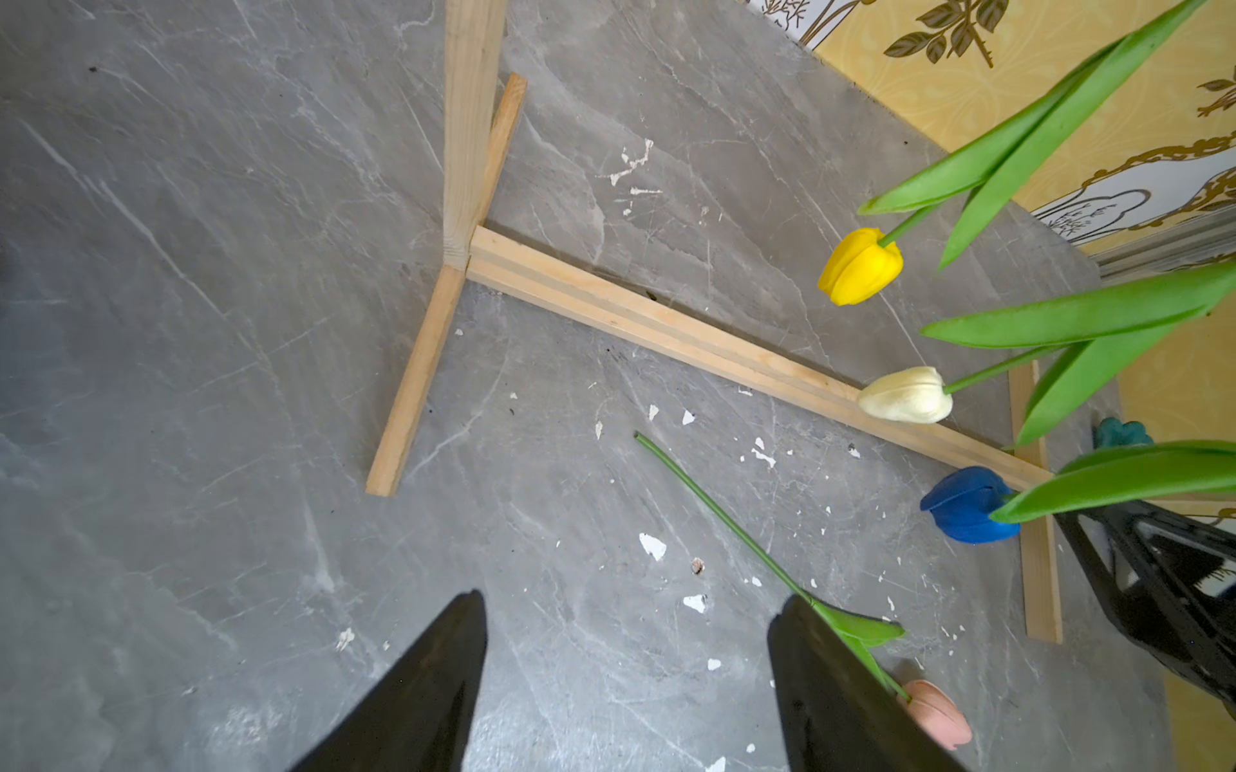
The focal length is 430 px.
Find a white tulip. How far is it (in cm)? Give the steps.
Position in the image: (908, 395)
Opposite edges: (905, 370), (905, 421)
Size in the image = 421 - 370 = 51 px
Actual size ~ 3.2 cm
Depth = focal length * actual size / size in the image = 430 * 3.2 / 51 = 27.0 cm
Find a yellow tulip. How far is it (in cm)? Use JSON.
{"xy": [877, 264], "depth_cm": 27.1}
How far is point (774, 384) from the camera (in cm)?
32.6
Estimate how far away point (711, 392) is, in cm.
33.2
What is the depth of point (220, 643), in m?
0.197
